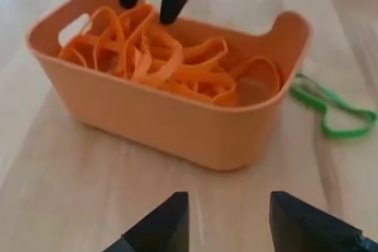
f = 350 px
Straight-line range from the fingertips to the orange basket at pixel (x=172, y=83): 12.1 cm.
